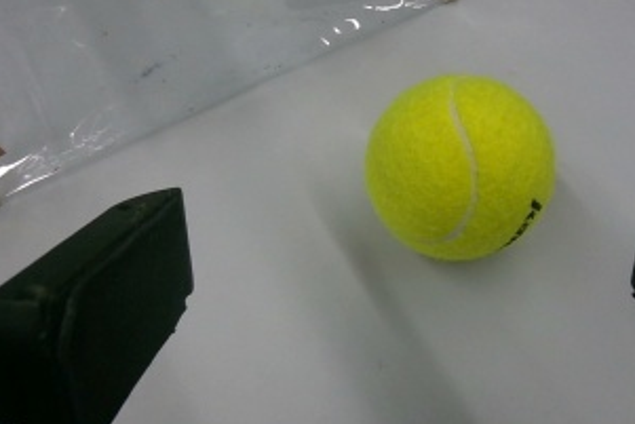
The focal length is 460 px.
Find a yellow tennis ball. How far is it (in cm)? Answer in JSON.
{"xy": [458, 163], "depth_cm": 13.7}
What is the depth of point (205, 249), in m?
0.188
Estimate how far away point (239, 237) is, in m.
0.190
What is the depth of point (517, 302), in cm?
17.9
